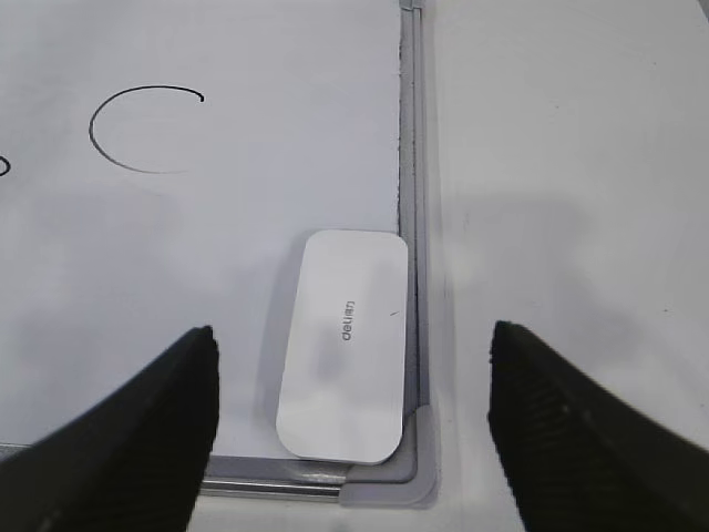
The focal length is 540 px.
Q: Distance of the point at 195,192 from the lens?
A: 38.4 centimetres.
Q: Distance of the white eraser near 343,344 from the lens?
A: 28.0 centimetres.
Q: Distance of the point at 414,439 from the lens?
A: 28.0 centimetres.
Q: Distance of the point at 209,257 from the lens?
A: 35.3 centimetres.
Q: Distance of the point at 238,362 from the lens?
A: 31.3 centimetres.
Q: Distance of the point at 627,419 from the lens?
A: 8.2 centimetres.
